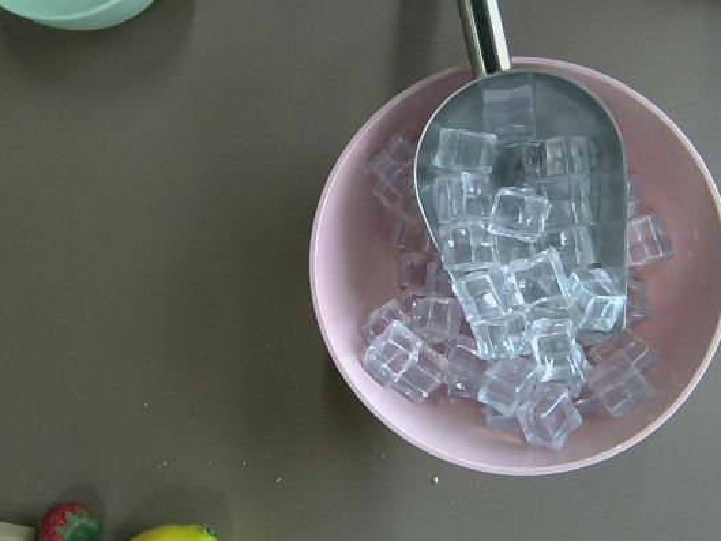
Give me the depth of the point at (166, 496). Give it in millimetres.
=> 407
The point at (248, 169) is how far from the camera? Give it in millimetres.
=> 413
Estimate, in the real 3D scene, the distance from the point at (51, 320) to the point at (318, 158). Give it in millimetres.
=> 204
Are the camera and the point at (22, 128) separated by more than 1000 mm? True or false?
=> False.
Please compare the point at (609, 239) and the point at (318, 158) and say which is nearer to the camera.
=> point at (609, 239)
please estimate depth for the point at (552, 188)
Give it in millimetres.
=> 305
